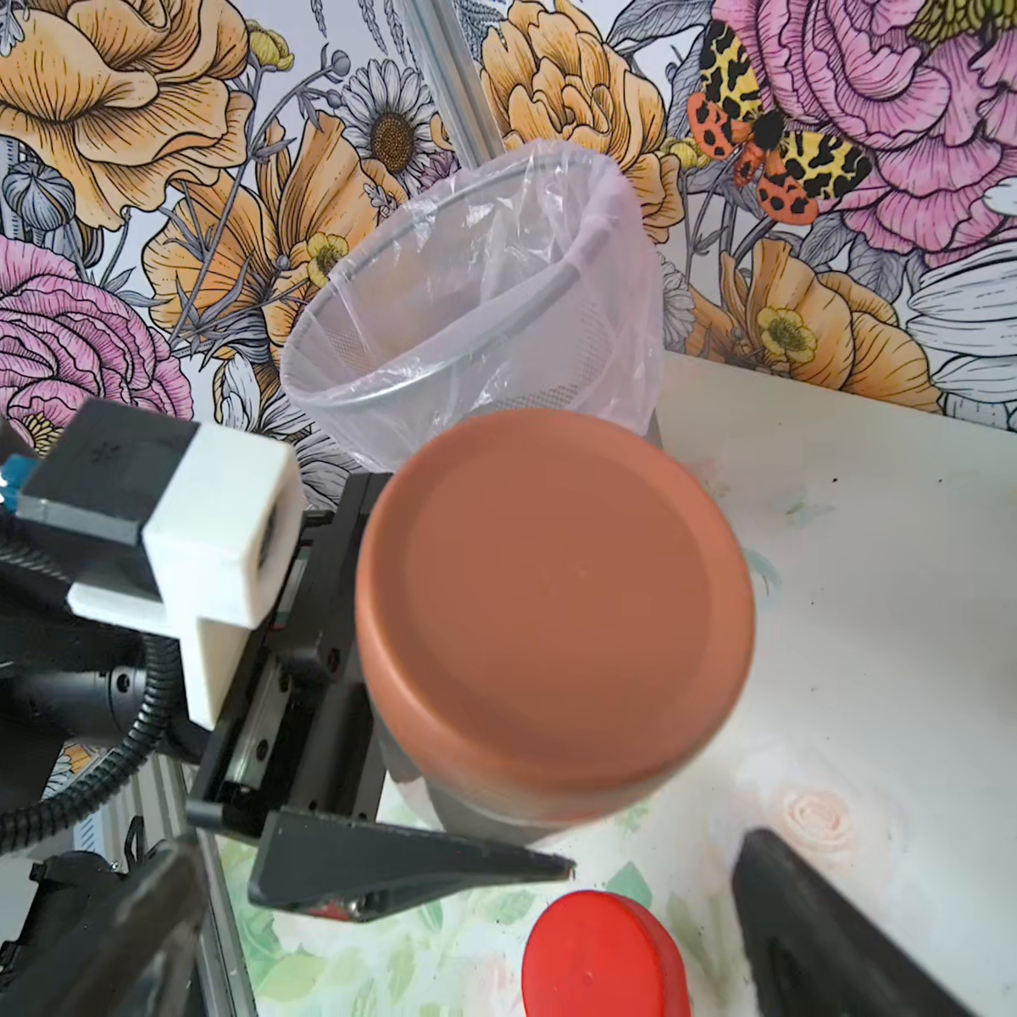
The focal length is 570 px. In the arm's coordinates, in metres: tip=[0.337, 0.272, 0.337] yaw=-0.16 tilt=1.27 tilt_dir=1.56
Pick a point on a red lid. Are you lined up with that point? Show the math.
Red lid: pixel (600, 955)
Going straight down, the gripper lands: below the image
Offset right in the image ≈ -0.037 m
Offset up in the image ≈ 0.019 m
Image right, in the arm's axes = (cos(yaw), sin(yaw)) = (cos(-0.16), sin(-0.16)) = (0.987, -0.159)
Image up, in the arm's axes = (-sin(yaw), cos(yaw)) = (0.159, 0.987)
Move = offset right × image right + offset up × image up = -0.037 × (0.987, -0.159) + 0.019 × (0.159, 0.987) = (-0.033, 0.025) m
Goal = tip + move = (0.337, 0.272) + (-0.033, 0.025) = (0.304, 0.297) m
Distance to move = √((-0.033)² + 0.025²) = 0.041 m
Lined up (within 0.02 m)? 0.041 ≥ 0.02, so no
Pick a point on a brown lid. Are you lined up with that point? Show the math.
Brown lid: pixel (555, 602)
Going straight down, the gripper lands: below the image
Offset right in the image ≈ 0.023 m
Offset up in the image ≈ 0.031 m
Image right, in the arm's axes = (cos(yaw), sin(yaw)) = (cos(-0.16), sin(-0.16)) = (0.987, -0.159)
Image up, in the arm's axes = (-sin(yaw), cos(yaw)) = (0.159, 0.987)
Move = offset right × image right + offset up × image up = 0.023 × (0.987, -0.159) + 0.031 × (0.159, 0.987) = (0.028, 0.027) m
Goal = tip + move = (0.337, 0.272) + (0.028, 0.027) = (0.365, 0.299) m
Distance to move = √(0.028² + 0.027²) = 0.039 m
Lined up (within 0.02 m)? 0.039 ≥ 0.02, so no
